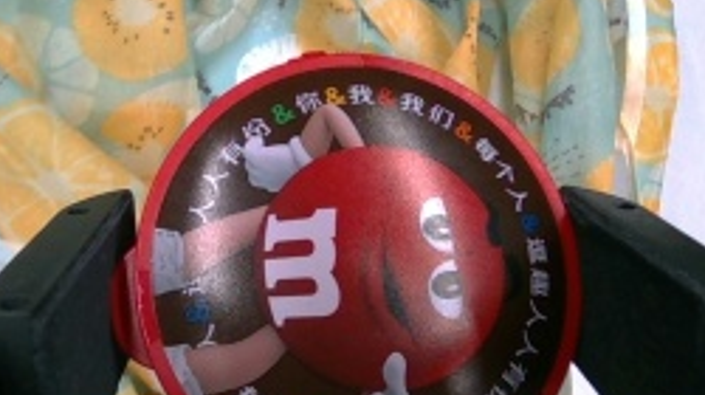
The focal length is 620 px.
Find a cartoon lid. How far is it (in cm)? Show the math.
Position in the image: (356, 277)
Edges: (139, 283), (576, 283)
Size in pixels = 576 − 139 = 437 px
Actual size ≈ 6.1 cm
Distance = focal length × actual size / size in pixels = 620 × 6.1 / 437 = 8.7 cm
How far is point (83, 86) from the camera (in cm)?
21.0
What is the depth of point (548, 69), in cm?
22.2
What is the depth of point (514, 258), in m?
0.086
